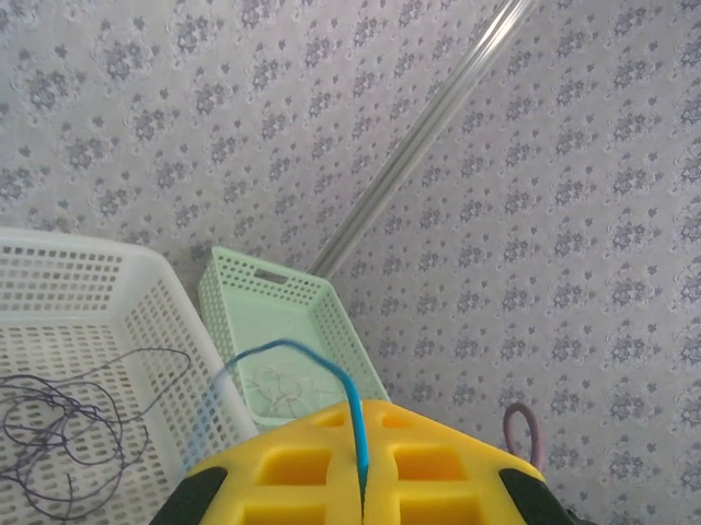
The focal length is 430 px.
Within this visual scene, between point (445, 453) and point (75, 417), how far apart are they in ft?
1.63

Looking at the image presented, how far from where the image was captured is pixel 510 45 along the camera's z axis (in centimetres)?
79.9

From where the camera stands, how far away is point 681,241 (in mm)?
621

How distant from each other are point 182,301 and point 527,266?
0.56m

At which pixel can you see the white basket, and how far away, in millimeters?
[165, 317], 529 millimeters

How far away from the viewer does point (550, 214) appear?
734mm

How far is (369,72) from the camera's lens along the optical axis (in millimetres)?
718

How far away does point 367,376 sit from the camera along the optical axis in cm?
70.5

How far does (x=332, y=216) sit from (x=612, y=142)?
0.53 meters

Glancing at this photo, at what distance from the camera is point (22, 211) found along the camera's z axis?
546mm

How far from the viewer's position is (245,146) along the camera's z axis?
0.68 meters

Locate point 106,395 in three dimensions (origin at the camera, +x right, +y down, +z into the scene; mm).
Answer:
(-280, 149, 479)

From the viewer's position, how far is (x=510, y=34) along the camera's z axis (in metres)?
0.79

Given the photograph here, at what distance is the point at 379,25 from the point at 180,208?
1.398 ft

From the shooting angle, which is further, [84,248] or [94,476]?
[84,248]

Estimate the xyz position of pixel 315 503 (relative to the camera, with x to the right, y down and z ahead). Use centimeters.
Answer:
(-0.5, 3.2, 5.7)

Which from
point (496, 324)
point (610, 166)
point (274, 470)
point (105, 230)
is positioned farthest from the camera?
point (496, 324)

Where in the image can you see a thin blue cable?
(330, 366)

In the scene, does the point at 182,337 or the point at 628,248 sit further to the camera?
the point at 628,248
